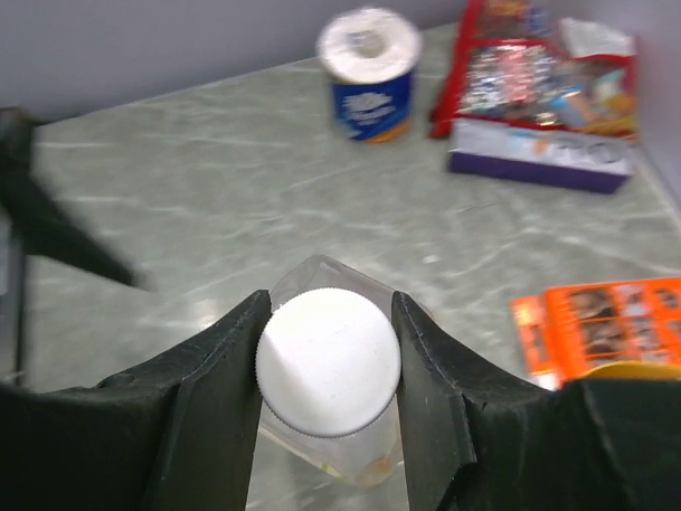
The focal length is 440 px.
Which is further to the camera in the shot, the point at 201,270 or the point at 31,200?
the point at 201,270

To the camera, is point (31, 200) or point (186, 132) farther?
point (186, 132)

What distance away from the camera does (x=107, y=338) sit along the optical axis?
0.460 m

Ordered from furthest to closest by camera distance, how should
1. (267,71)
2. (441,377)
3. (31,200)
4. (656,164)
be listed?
(267,71), (656,164), (31,200), (441,377)

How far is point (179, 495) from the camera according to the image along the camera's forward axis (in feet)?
0.243

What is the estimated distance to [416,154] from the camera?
0.523 metres

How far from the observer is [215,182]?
528 mm

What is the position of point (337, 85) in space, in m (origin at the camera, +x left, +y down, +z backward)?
(0.004, -0.182, -0.466)

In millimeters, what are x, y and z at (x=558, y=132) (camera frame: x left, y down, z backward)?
(-239, -135, -475)

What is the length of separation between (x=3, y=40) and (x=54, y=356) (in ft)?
1.209

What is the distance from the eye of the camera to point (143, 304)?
0.473 meters

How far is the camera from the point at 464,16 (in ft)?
1.746

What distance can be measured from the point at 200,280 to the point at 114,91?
1.062 ft

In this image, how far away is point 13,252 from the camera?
0.508 m

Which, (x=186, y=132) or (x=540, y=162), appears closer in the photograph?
(x=540, y=162)

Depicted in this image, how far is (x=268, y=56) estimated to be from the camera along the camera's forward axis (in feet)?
2.020

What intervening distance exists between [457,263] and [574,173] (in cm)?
15.9

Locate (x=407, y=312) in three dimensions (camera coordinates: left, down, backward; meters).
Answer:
(-0.018, 0.016, -0.120)

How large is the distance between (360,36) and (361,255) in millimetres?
235

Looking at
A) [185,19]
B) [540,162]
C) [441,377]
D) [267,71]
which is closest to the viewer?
[441,377]

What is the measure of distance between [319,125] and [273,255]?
182 millimetres

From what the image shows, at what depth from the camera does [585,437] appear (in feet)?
0.109

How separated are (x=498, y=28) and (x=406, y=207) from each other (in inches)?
9.44
